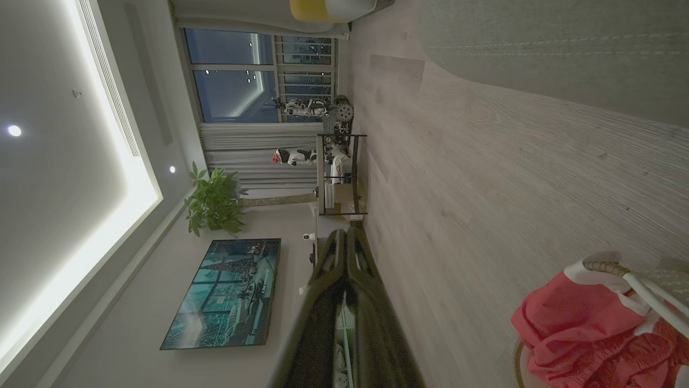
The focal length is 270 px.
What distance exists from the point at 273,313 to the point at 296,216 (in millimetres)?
1238

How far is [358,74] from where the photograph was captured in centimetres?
258.6

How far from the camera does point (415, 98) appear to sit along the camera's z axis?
4.032 ft

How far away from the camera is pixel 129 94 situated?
3.002m

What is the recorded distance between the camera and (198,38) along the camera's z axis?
3.311m

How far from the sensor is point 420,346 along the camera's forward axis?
1328mm

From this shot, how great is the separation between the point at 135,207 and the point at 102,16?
205.2cm

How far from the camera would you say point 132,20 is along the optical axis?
2933mm

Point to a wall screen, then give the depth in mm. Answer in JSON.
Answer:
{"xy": [226, 293], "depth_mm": 2266}

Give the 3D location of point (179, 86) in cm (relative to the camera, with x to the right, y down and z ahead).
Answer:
(-209.1, -136.3, 338.7)

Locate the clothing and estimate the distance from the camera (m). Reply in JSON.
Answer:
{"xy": [582, 323], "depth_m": 0.368}

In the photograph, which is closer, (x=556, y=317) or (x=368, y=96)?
(x=556, y=317)

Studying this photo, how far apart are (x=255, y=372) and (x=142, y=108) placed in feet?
10.711

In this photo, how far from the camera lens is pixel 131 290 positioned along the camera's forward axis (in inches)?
97.52

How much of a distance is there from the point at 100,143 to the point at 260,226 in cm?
185.0

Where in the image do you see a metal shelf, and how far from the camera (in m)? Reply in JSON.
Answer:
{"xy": [339, 172], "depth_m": 2.955}

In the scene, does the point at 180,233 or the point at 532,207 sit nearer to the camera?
the point at 532,207

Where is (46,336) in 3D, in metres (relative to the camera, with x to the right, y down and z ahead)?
(-2.229, 1.072, 1.888)

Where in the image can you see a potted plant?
(212, 202)

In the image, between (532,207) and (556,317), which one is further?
(532,207)

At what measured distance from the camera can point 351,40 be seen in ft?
9.657
